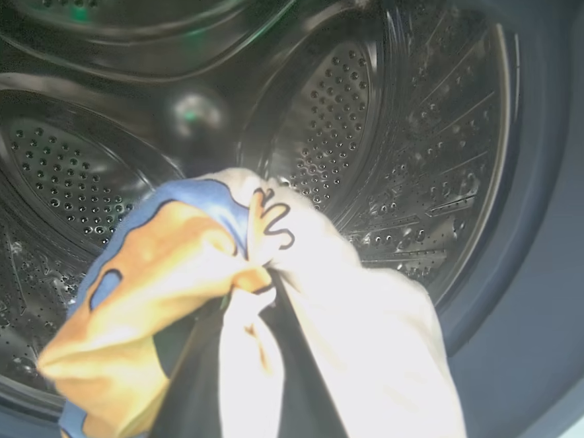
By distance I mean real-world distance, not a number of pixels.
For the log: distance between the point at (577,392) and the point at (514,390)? Approximately 23 millimetres.
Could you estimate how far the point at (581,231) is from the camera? Approximately 118 millimetres.
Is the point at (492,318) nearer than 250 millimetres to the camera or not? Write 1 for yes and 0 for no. 1
